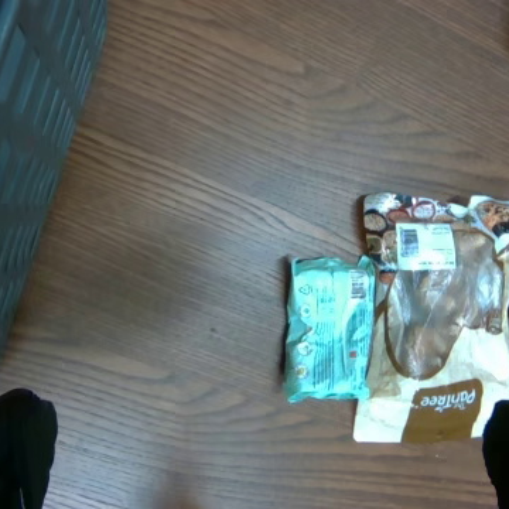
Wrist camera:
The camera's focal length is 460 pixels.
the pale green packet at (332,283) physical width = 0.069 metres
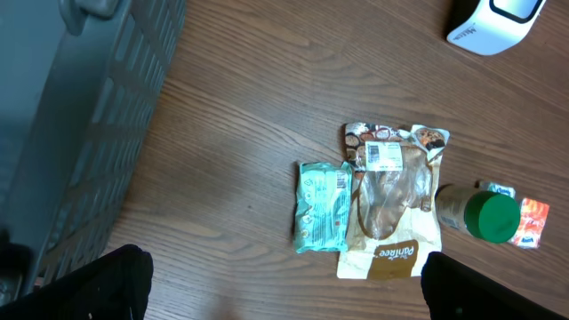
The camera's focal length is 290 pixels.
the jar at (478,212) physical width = 0.060 metres
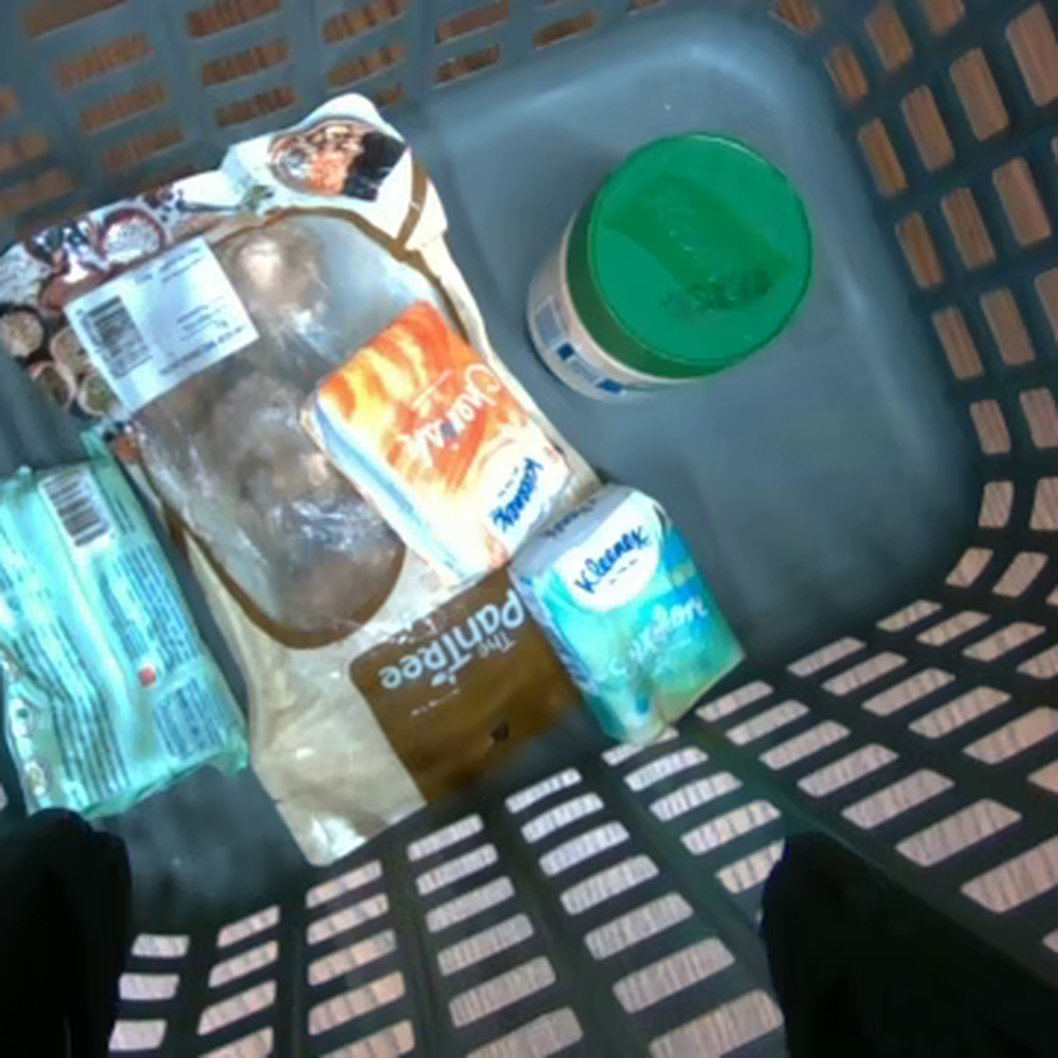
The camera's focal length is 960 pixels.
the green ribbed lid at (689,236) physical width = 0.066 metres
